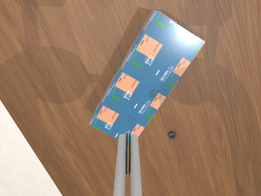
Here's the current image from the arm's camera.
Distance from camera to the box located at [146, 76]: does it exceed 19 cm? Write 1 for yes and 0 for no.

1

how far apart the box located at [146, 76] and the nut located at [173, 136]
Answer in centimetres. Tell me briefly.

roughly 15.6 cm

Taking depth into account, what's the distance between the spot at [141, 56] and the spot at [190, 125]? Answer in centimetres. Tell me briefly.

It's about 17.6 cm.

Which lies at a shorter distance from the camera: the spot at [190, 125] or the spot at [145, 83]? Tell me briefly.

I'd say the spot at [145, 83].

